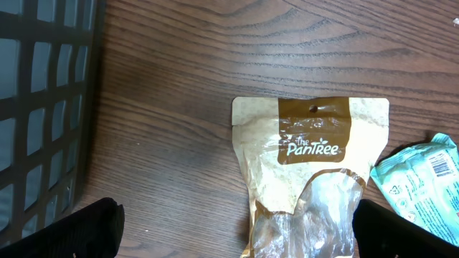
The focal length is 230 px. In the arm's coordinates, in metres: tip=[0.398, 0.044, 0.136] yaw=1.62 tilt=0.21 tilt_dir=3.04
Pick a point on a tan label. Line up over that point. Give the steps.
Tan label: at (314, 119)
Going straight down, the gripper lands at: (225, 128)
Offset right in the image ~ 0.082 m
Offset up in the image ~ 0.013 m
Image right, in the arm's axes = (cos(yaw), sin(yaw)) = (cos(1.62), sin(1.62)) = (-0.049, 0.999)
Image up, in the arm's axes = (-sin(yaw), cos(yaw)) = (-0.999, -0.049)
Move = offset right * image right + offset up * image up = 0.082 * (-0.049, 0.999) + 0.013 * (-0.999, -0.049) = (-0.017, 0.081) m
New position = tip + move = (0.398, 0.044) + (-0.017, 0.081) = (0.381, 0.125) m
Length of the move = sqrt((-0.017)**2 + 0.081**2) = 0.083 m
Already lined up (within 0.02 m)? 0.083 >= 0.02, so no
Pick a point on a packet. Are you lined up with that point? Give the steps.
Packet: at (310, 142)
Going straight down, the gripper lands at: (225, 128)
Offset right in the image ~ 0.079 m
Offset up in the image ~ -0.009 m
Image right, in the arm's axes = (cos(yaw), sin(yaw)) = (cos(1.62), sin(1.62)) = (-0.049, 0.999)
Image up, in the arm's axes = (-sin(yaw), cos(yaw)) = (-0.999, -0.049)
Move = offset right * image right + offset up * image up = 0.079 * (-0.049, 0.999) + (-0.009) * (-0.999, -0.049) = (0.005, 0.079) m
New position = tip + move = (0.398, 0.044) + (0.005, 0.079) = (0.403, 0.123) m
Length of the move = sqrt(0.005**2 + 0.079**2) = 0.079 m
Lined up (within 0.02 m)? 0.079 >= 0.02, so no
